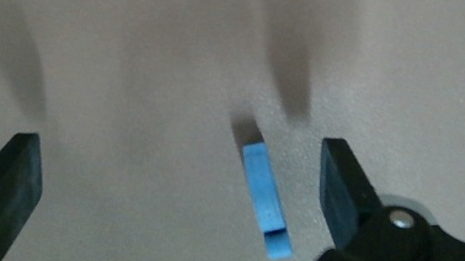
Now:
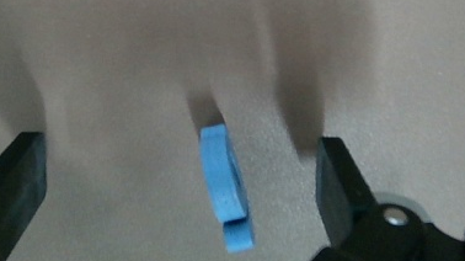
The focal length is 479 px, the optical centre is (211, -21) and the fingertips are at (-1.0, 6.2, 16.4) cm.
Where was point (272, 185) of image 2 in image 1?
[305, 198]
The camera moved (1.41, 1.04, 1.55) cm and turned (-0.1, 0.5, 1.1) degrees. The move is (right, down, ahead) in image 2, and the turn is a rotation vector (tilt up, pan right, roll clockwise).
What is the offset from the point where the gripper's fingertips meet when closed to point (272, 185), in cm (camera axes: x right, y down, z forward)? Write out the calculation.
Match in image 1: (305, 198)
Lens distortion: small
With the camera's turn undone = (305, 198) rotated by (0.1, -0.5, -1.1) degrees = (305, 195)
Disparity in x = 305 - 272 = 33 px
Pixels from centre = 305 - 211 = 94 px
Depth = (focal length * move right - pixels from centre * move ahead) / disparity = (479 * 1.41 - 94 * 1.55) / 33 = (675.39 - 145.7) / 33 = 529.69 / 33 = 16.1 cm
Right of the camera = (x - centre x) * depth / focal length = (272 - 211) * 16.1 / 479 = 2.1 cm
Down from the camera = (y - centre y) * depth / focal length = (185 - (-21)) * 16.1 / 479 = 6.9 cm
Offset = (right, down, depth) - fingertips = (2.1, 6.9, 16.1) - (-1.0, 6.2, 16.4) = (3.1, 0.7, -0.3) cm
Would closing now pinch that exact spot? maybe
